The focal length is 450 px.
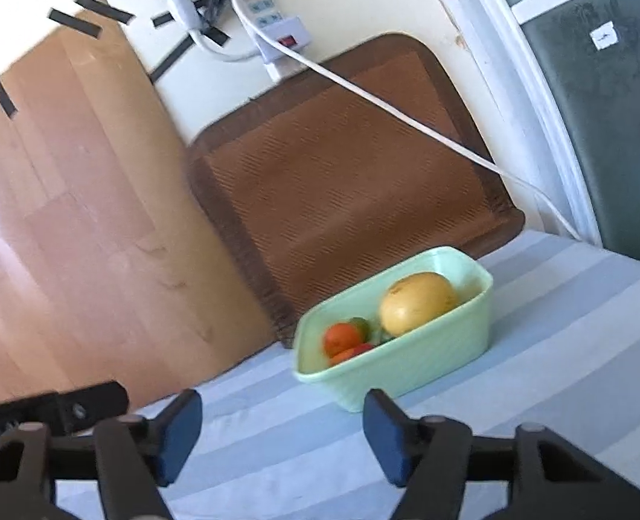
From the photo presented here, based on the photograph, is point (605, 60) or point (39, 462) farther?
point (605, 60)

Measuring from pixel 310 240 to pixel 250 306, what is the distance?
0.127 metres

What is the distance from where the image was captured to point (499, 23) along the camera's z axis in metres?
0.474

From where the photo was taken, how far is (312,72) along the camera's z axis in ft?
1.828

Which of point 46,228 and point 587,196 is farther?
point 46,228

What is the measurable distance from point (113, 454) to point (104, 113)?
1.982ft

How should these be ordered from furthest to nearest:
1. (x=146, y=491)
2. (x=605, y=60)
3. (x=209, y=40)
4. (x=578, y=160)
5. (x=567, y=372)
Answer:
(x=209, y=40) → (x=578, y=160) → (x=605, y=60) → (x=567, y=372) → (x=146, y=491)

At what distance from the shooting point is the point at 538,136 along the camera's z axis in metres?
0.563

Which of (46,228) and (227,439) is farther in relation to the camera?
(46,228)

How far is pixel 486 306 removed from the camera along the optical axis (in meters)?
0.317

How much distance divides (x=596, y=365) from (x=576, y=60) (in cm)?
33.6

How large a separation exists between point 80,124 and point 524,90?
619 mm

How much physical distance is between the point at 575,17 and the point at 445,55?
0.248m

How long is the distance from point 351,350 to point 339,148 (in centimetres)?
30.6

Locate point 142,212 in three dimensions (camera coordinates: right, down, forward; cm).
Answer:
(-24.2, -6.8, 58.2)

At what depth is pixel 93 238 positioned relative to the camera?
1.917 ft

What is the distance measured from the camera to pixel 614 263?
344mm

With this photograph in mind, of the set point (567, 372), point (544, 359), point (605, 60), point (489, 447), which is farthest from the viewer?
point (605, 60)

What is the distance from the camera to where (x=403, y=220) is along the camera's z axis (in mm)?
613

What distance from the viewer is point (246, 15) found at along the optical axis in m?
0.514

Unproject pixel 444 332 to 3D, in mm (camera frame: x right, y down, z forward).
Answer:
(91, 51, 316)

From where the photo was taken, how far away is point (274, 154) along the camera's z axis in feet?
1.884

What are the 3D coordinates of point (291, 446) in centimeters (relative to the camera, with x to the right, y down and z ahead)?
(-2.2, 15.2, 34.6)
